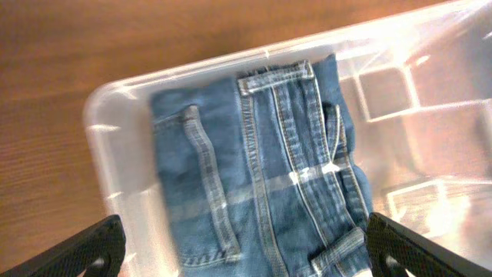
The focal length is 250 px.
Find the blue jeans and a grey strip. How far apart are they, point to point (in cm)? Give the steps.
Blue jeans: at (267, 195), depth ≈ 23.6 cm
Grey strip: at (194, 128), depth ≈ 21.5 cm
Gap across the image ≈ 9.0 cm
Depth gap = 23.6 - 21.5 = 2.1 cm
Total distance = √(gap across the image² + depth gap²) = √(9.0² + 2.1²) = 9.2 cm
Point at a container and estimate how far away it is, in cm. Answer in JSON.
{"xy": [413, 146], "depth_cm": 35.3}
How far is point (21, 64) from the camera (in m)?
0.336
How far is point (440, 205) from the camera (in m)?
0.350
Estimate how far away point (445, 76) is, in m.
0.362
